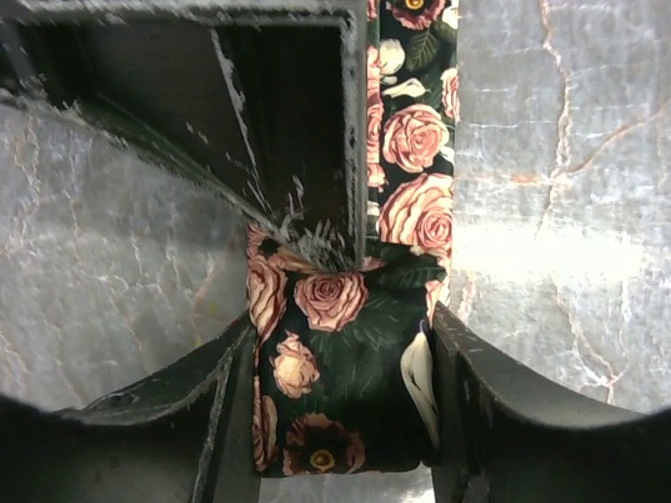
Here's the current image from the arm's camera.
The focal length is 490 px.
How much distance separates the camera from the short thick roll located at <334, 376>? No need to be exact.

about 12 cm

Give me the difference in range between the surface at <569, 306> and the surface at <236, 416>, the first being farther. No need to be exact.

about 7 cm

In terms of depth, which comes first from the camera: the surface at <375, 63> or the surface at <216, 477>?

the surface at <216, 477>

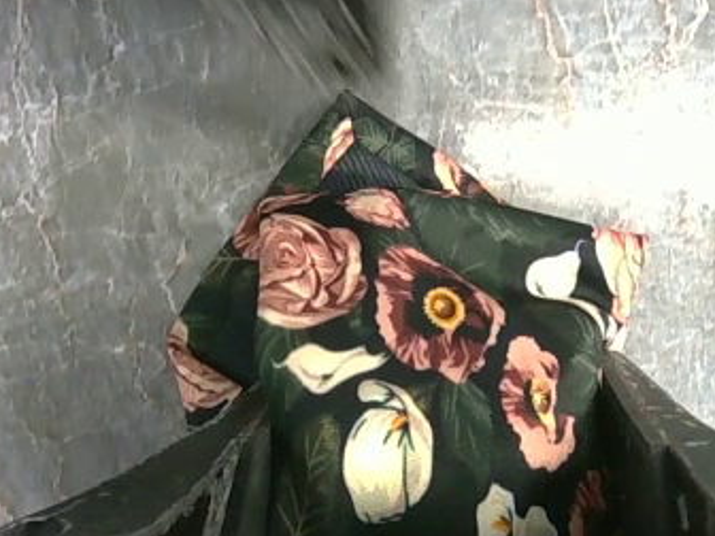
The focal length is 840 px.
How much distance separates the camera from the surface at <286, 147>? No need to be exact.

about 16 cm

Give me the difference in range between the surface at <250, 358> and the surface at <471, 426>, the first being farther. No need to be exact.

about 3 cm

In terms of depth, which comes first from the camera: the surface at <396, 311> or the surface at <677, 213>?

the surface at <396, 311>

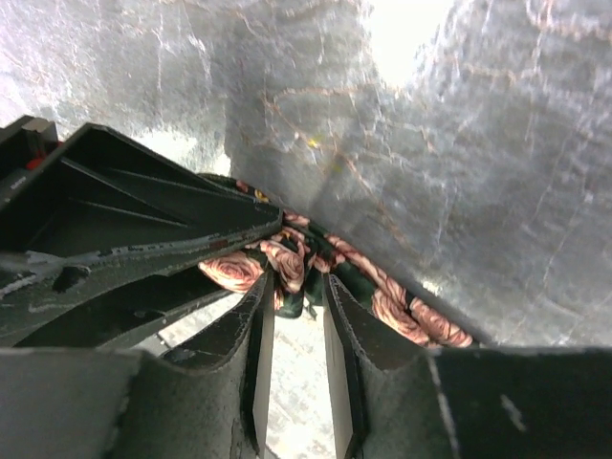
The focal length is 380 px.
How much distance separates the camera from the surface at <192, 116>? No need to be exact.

about 17 cm

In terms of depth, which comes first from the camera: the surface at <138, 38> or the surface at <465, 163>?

the surface at <465, 163>

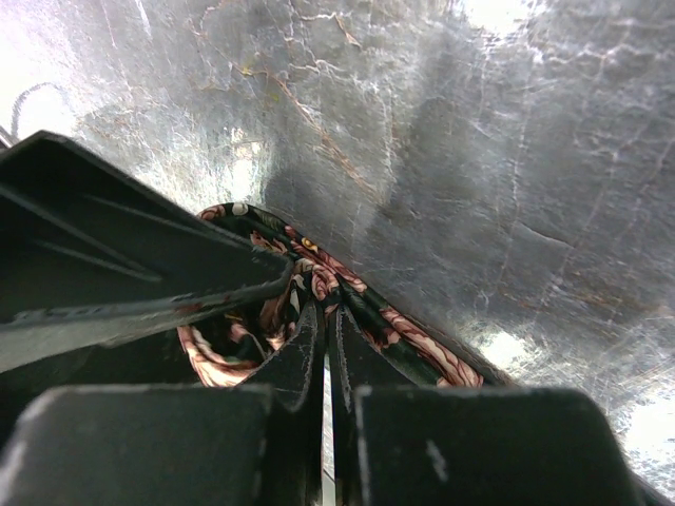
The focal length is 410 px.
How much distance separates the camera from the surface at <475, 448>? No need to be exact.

about 3 cm

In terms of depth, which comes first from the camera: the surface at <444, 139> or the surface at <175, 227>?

the surface at <444, 139>

